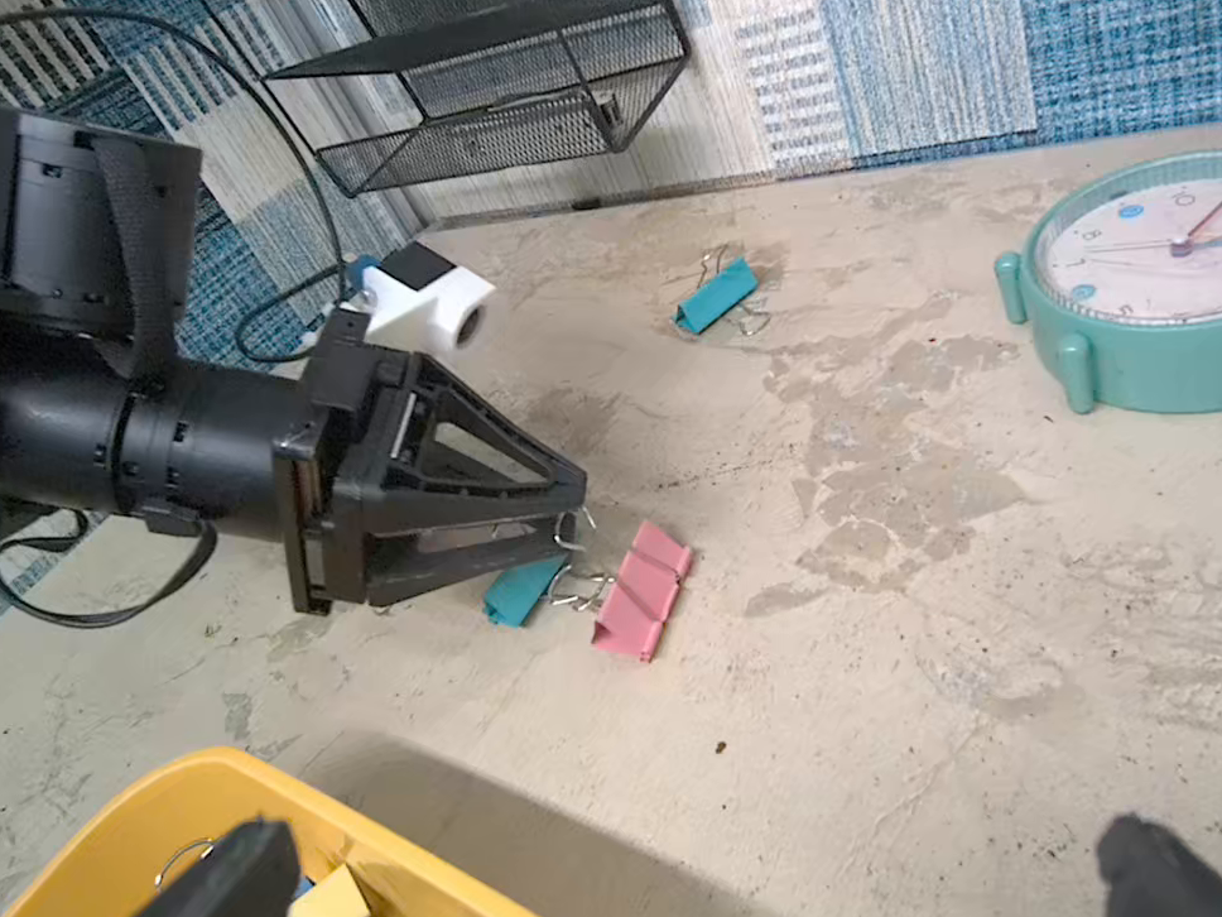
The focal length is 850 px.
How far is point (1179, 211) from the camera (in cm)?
37.5
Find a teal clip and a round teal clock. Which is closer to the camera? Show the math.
Teal clip: at (739, 282), depth ~ 52.5 cm
Round teal clock: at (1184, 282), depth ~ 33.8 cm
Comparison: 33.8 < 52.5
Closer to the camera: round teal clock
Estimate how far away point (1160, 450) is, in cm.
32.7
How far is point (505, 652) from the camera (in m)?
0.381
